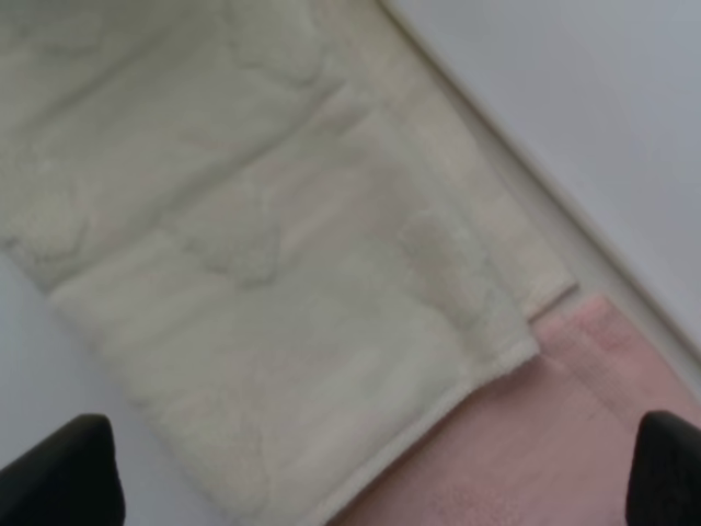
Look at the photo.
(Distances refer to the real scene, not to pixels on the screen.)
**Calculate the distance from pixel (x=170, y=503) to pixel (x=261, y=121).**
122 mm

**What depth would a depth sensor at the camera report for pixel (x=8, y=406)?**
200 mm

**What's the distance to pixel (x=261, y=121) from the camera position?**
212 mm

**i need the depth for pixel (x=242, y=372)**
209 mm

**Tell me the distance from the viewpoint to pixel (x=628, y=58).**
231 mm

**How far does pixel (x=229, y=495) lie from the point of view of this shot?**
209 mm

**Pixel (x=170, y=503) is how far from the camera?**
207 mm

